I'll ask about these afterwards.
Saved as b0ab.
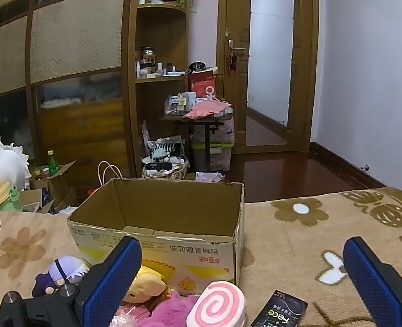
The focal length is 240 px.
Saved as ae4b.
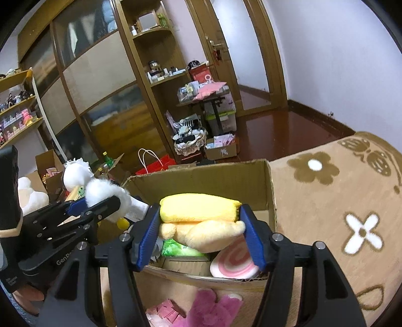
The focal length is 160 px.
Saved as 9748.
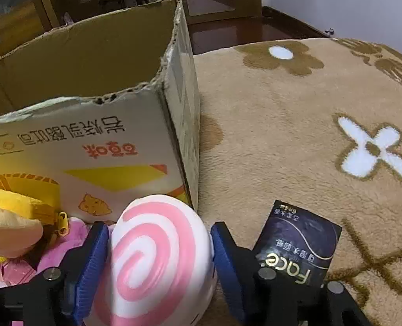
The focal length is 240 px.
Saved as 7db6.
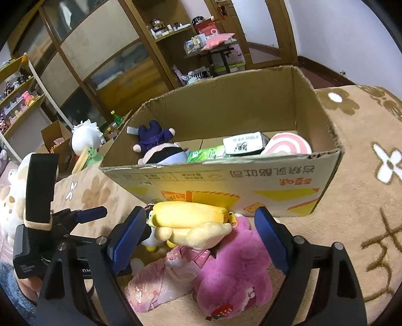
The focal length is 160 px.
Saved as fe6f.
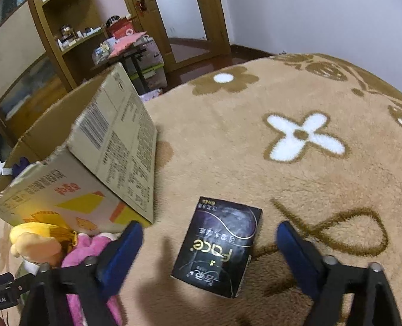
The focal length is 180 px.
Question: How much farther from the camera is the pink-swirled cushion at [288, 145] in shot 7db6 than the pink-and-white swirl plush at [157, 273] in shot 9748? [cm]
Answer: 4.4

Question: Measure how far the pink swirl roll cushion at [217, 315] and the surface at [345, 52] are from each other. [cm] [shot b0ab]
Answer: 197.3

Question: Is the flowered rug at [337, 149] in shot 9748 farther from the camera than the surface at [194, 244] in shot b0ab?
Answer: no

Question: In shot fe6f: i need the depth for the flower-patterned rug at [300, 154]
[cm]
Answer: 15.6

